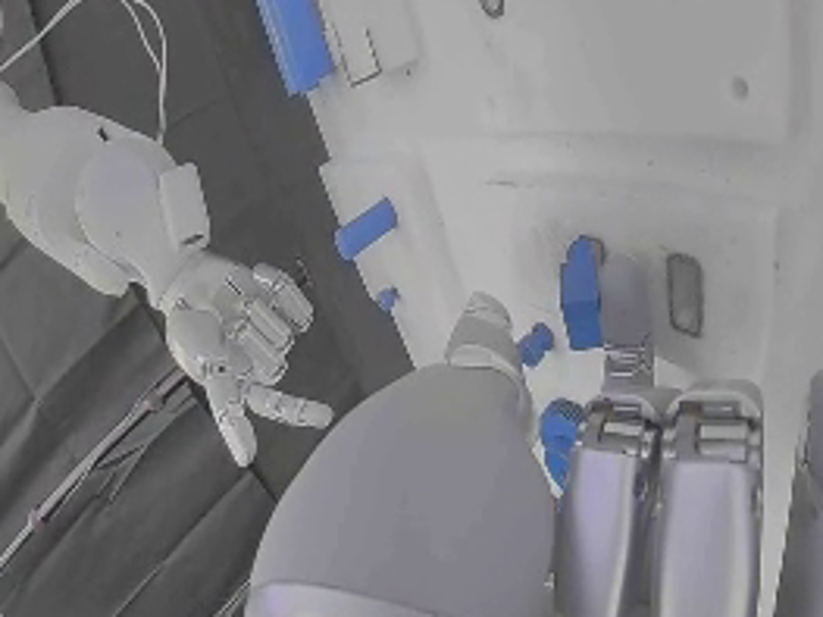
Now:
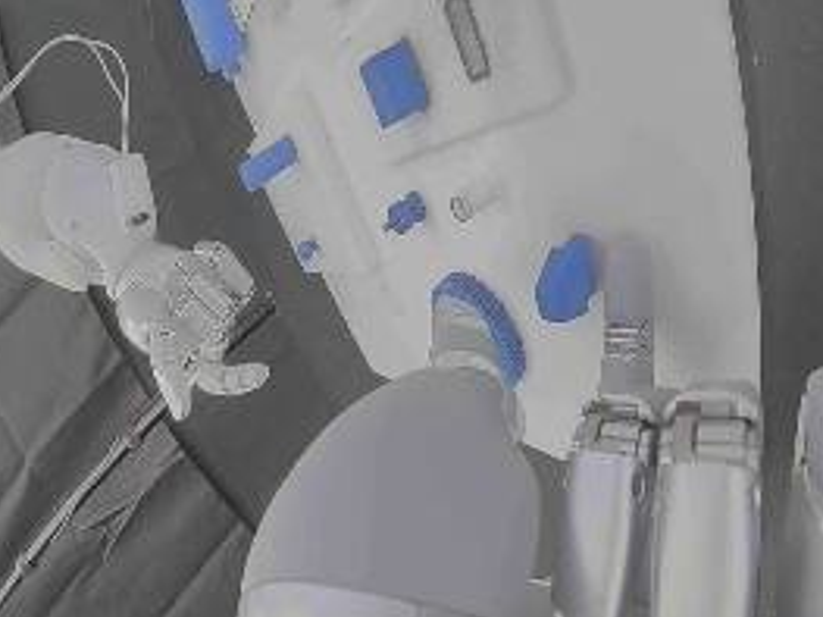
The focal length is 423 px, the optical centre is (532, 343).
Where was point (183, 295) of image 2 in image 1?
[239, 322]
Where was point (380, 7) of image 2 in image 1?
[572, 194]
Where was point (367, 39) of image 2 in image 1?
[541, 205]
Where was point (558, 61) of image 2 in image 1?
[764, 358]
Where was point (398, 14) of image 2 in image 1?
[598, 219]
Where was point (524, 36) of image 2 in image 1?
[746, 339]
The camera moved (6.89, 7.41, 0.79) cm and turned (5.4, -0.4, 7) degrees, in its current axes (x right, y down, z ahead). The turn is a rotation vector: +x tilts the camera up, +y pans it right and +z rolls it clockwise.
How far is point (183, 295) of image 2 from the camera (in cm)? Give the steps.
In image 1: (239, 322)
Lens distortion: too large to triangulate
Depth ~ 28.1 cm
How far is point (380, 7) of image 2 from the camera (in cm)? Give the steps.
In image 1: (572, 194)
Lens distortion: too large to triangulate
Depth ~ 13.8 cm
